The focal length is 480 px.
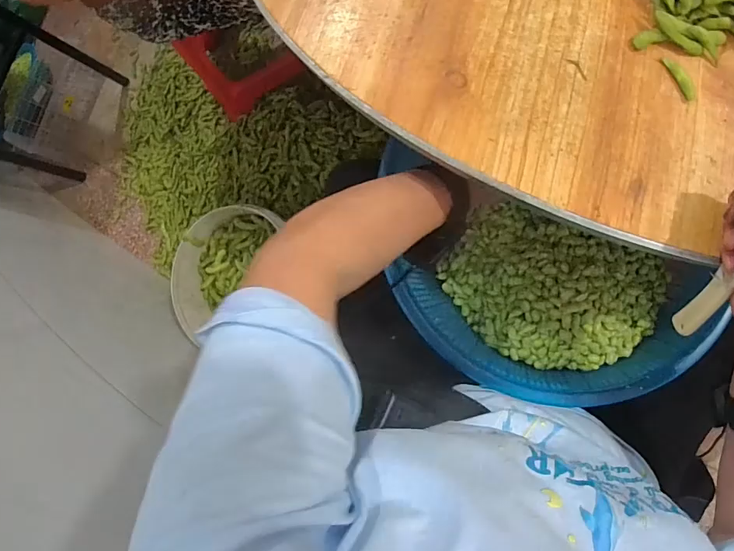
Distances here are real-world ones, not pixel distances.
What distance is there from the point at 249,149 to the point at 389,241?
894 millimetres

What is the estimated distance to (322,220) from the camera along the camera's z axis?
0.328m

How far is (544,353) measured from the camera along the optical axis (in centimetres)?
49.7

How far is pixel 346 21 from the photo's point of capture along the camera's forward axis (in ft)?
1.239

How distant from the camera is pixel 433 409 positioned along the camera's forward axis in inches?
16.05

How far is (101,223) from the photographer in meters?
1.405

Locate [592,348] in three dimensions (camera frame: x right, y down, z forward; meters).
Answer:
(0.248, 0.081, 0.484)

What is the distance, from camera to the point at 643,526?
20.3cm

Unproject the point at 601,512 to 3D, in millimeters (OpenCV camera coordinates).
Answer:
(119, 128, 209)

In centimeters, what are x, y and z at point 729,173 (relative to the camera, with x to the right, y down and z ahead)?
(27.5, -8.4, 28.5)

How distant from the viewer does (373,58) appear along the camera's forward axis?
0.369 meters

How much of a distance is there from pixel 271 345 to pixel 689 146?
32.8cm

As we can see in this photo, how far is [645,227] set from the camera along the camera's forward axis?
12.06 inches

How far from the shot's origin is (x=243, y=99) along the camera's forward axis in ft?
3.755

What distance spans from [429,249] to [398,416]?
0.155 metres

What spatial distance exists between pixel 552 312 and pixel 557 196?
0.204 meters
